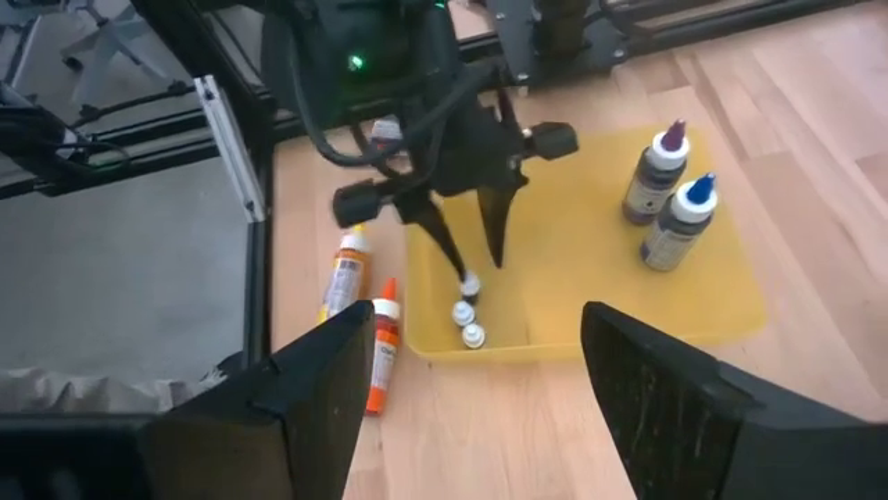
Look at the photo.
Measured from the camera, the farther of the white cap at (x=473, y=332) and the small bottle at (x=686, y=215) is the white cap.
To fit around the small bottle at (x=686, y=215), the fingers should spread 30 mm.
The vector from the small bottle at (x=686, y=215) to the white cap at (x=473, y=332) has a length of 187 mm.
